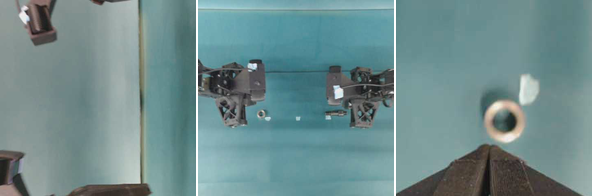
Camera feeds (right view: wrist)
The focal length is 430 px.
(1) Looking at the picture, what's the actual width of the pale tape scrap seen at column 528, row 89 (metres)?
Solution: roughly 0.013 m
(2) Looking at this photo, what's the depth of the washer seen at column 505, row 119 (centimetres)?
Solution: Approximately 26.4 cm.
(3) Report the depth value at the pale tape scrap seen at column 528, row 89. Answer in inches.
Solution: 10.3 in, roughly.
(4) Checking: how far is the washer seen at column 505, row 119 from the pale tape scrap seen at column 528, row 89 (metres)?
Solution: About 0.023 m apart.
